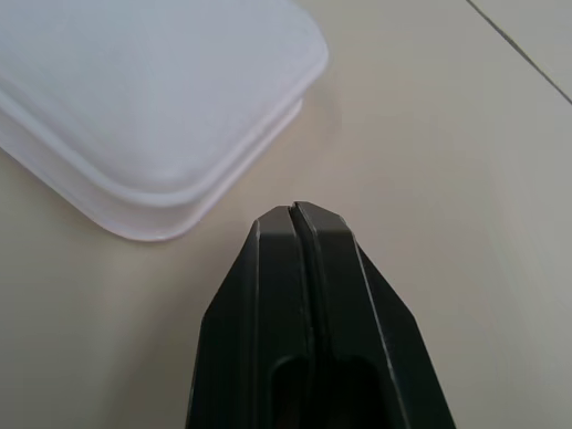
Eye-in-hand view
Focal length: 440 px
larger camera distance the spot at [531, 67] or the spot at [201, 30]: The spot at [531, 67].
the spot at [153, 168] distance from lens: 3.4 in.
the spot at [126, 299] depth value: 3.7 in.
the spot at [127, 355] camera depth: 3.4 in.
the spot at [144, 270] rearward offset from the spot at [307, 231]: 0.9 in.
